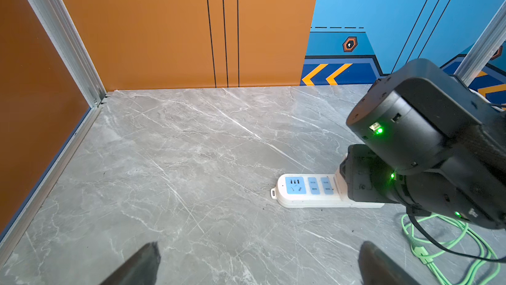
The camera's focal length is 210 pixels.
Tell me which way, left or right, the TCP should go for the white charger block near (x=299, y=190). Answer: Should be right.
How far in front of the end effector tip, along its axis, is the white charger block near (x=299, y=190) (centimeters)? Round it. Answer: 22 centimeters in the pointing direction.
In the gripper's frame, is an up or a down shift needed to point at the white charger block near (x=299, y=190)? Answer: Go down.
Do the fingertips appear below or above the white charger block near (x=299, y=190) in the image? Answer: In the image, the fingertips are below the white charger block near (x=299, y=190).
